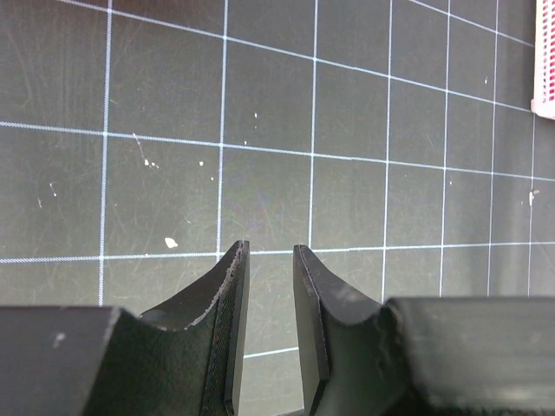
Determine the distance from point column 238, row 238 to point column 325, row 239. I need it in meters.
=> 0.105 meters
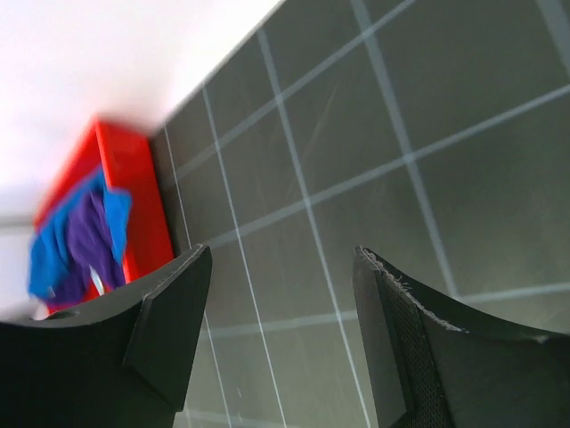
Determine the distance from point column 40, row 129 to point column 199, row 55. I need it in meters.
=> 0.247 meters
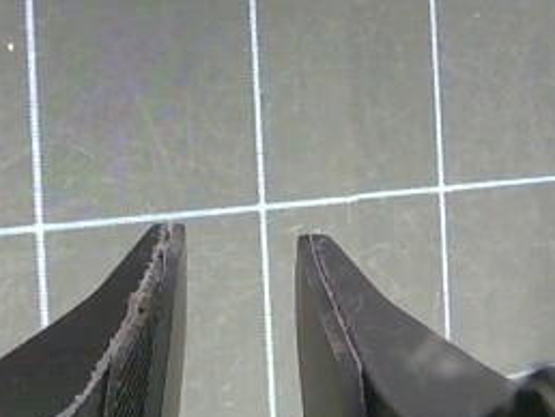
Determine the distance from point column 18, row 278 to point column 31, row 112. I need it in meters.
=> 0.067 meters
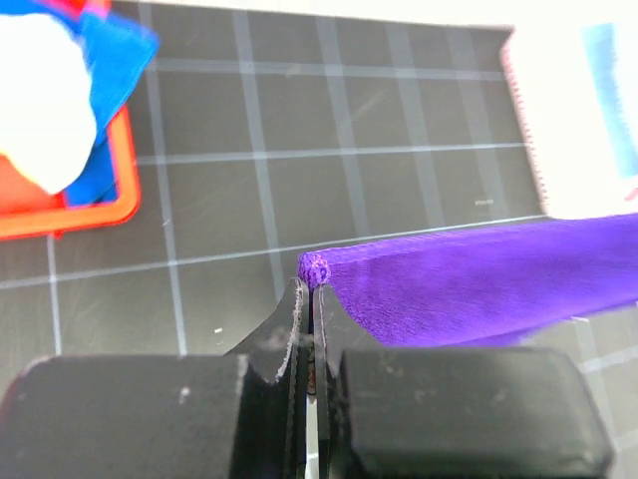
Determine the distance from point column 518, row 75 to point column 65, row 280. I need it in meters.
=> 0.641 meters
